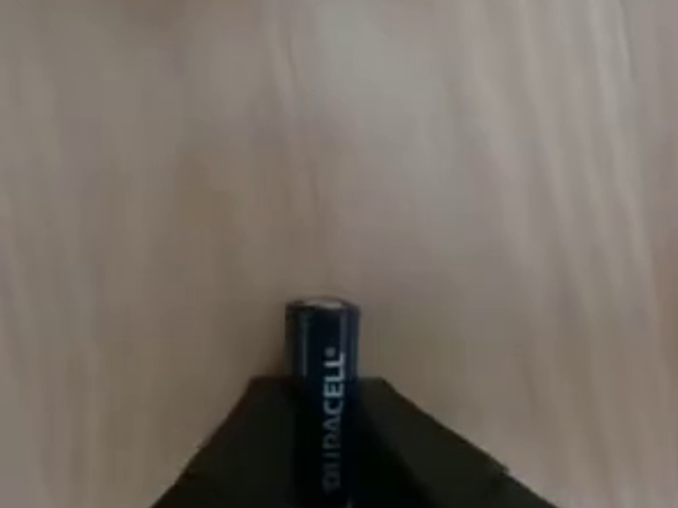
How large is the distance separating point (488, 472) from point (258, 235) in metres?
0.04

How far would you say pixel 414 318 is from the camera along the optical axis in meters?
0.09

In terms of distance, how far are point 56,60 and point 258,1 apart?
2.4 centimetres

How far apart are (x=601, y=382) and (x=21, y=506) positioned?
0.07m

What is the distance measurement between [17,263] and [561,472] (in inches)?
2.85

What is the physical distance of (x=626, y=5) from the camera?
0.298 ft

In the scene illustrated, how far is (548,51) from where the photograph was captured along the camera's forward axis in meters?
0.09

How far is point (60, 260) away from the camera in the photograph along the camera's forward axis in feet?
0.29

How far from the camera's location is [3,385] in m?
0.09

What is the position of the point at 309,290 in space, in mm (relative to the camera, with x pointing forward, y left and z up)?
(89, 4, -4)

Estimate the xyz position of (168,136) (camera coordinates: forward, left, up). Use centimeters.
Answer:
(8.5, 2.0, 1.4)

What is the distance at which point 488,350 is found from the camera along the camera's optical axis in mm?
93

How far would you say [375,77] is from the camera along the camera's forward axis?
0.286 ft

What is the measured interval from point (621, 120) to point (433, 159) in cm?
2.2

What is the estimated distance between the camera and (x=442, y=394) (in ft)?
0.30

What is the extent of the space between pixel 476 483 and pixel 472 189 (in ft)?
0.11

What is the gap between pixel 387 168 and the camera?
8.9 cm

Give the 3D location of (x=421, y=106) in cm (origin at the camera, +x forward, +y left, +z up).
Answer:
(8.8, -0.9, 1.7)
